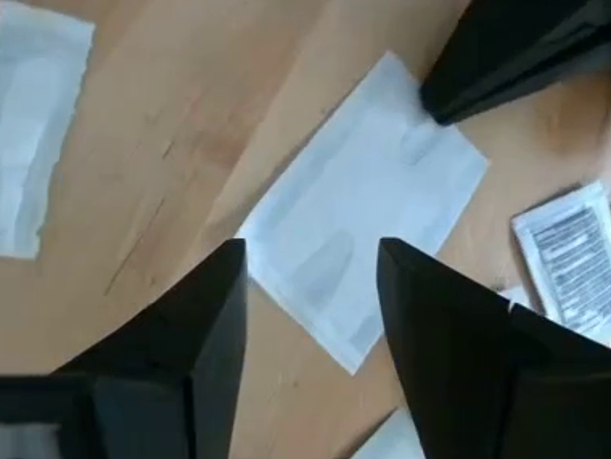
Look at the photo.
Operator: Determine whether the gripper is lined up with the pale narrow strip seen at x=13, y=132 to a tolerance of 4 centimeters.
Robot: no
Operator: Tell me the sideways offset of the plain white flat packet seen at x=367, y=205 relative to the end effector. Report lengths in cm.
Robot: 1.7 centimeters to the right
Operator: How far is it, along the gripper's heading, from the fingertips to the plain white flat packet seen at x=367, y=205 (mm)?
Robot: 52 millimeters
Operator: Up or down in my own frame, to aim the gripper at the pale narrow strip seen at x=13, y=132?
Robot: up
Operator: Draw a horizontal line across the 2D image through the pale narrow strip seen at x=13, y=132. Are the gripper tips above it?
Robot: no
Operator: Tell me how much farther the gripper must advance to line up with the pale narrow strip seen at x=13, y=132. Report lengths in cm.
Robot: 2.1 centimeters
